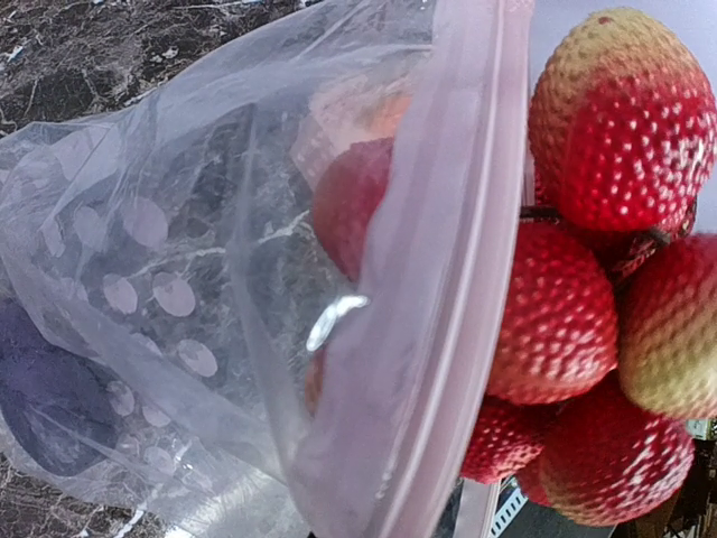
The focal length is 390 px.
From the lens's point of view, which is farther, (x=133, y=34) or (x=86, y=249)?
(x=133, y=34)

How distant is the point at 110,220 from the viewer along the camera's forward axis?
0.853ft

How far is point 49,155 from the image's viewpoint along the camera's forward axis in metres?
0.240

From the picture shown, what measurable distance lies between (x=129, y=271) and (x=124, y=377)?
8.0cm

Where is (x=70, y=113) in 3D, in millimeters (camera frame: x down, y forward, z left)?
(-132, 245, 234)

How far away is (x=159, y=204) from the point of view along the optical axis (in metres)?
0.274

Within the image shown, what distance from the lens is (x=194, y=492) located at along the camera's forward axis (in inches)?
10.10

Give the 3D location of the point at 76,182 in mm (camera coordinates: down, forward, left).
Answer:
(-71, 250, 218)

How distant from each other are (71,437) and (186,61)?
33.5 centimetres

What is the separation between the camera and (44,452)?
0.208m

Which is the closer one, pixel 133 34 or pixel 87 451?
pixel 87 451

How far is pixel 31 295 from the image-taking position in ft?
0.734

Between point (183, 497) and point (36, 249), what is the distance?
22.8 centimetres

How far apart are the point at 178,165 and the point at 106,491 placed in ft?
0.883

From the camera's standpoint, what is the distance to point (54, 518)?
0.198m

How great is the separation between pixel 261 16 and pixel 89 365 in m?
0.367

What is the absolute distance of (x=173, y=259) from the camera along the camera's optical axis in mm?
270

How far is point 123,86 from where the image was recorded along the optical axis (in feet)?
0.880

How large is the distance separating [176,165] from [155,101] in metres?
0.067

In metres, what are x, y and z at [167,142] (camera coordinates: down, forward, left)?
(-0.105, 0.282, 0.150)

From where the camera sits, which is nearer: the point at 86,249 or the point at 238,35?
the point at 86,249
